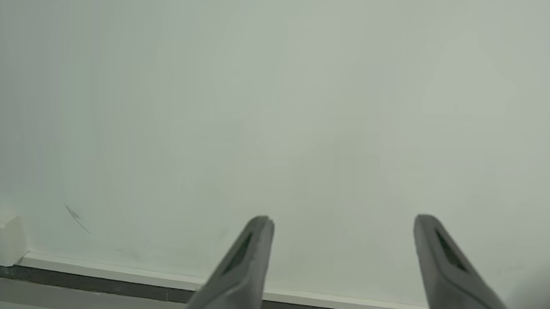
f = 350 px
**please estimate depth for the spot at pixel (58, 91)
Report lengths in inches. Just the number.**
23.5

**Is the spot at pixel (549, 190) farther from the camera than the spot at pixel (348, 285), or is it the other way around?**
spot at pixel (348, 285)

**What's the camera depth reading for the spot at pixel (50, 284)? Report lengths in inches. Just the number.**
29.4

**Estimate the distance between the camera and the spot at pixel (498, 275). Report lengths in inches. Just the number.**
24.7

